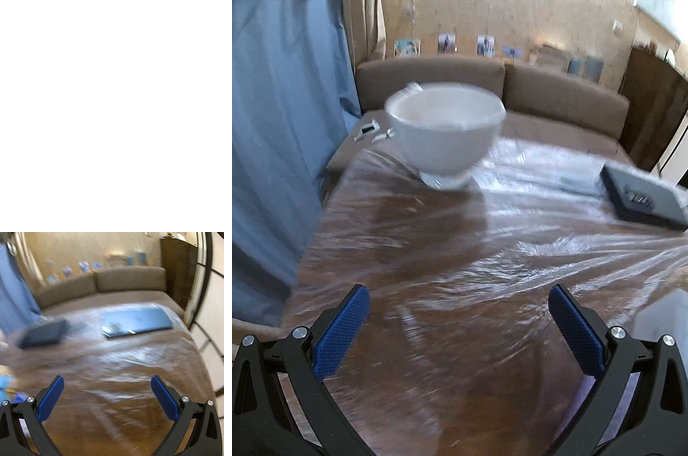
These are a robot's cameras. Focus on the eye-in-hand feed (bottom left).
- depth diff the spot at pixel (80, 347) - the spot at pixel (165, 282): -0.948 m
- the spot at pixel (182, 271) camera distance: 0.892 m
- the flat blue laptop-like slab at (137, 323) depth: 0.186 m
